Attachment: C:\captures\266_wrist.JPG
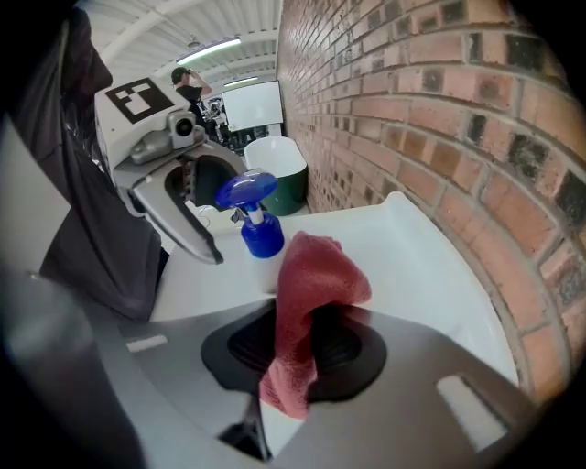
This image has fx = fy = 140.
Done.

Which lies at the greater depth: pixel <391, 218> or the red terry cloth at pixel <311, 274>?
pixel <391, 218>

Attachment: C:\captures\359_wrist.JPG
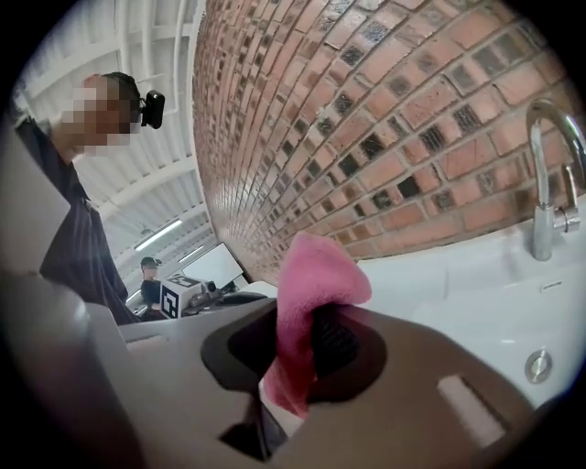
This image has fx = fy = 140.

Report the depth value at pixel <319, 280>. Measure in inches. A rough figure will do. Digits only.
3

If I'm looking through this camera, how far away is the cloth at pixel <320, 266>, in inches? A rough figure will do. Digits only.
3

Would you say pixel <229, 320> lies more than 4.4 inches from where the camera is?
No

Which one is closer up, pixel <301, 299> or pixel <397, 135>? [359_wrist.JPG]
pixel <301, 299>

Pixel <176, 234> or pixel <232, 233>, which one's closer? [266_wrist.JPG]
pixel <176, 234>

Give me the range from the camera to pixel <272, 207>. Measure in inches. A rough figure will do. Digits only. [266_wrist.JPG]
58

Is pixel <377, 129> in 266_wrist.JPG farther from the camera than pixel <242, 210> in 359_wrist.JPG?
No

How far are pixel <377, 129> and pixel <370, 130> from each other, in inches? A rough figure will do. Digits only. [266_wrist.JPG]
1

